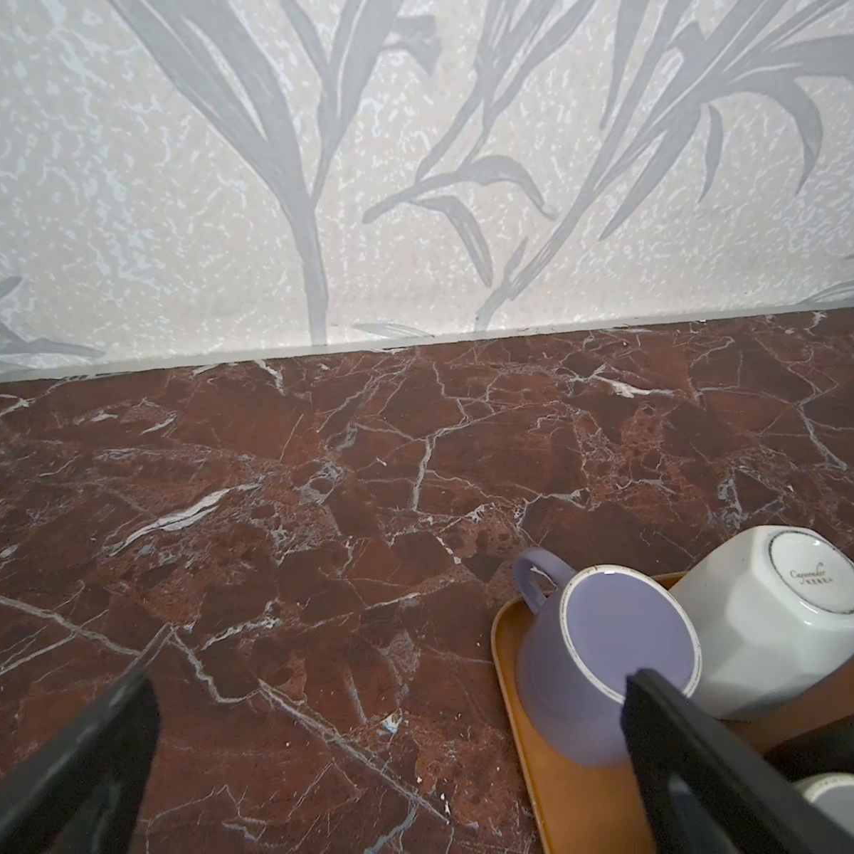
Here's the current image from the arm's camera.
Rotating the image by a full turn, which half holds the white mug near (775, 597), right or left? right
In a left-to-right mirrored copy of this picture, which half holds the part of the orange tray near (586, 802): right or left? left
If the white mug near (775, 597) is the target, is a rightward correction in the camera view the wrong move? no
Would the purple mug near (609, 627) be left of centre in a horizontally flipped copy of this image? yes
